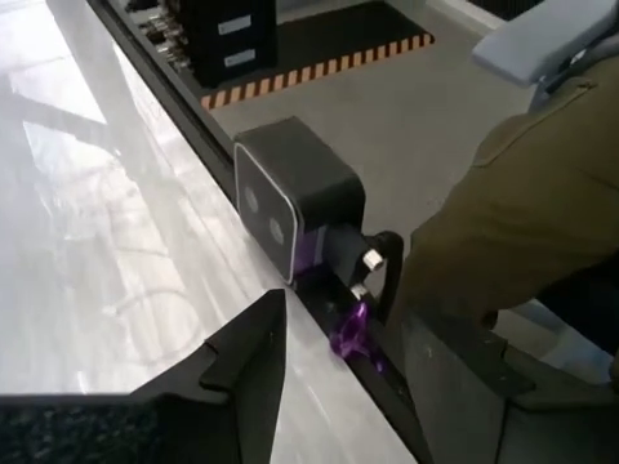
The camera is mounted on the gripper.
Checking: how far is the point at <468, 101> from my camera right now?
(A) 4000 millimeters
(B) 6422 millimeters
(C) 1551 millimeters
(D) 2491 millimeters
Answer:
(C) 1551 millimeters
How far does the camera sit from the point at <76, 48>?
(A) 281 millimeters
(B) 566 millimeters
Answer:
(A) 281 millimeters
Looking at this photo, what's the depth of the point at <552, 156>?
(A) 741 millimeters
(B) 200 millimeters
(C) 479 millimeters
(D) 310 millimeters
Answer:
(C) 479 millimeters
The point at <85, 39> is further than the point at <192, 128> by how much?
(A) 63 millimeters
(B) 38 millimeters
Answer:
(A) 63 millimeters
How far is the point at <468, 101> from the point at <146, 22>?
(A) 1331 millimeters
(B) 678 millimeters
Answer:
(A) 1331 millimeters
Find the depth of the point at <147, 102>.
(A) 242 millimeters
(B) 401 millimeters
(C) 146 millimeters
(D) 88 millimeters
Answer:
(A) 242 millimeters
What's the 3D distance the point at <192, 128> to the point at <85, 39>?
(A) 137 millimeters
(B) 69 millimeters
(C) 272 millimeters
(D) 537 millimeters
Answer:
(A) 137 millimeters
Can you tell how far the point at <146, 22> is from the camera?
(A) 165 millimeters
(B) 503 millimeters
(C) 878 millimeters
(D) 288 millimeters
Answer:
(B) 503 millimeters
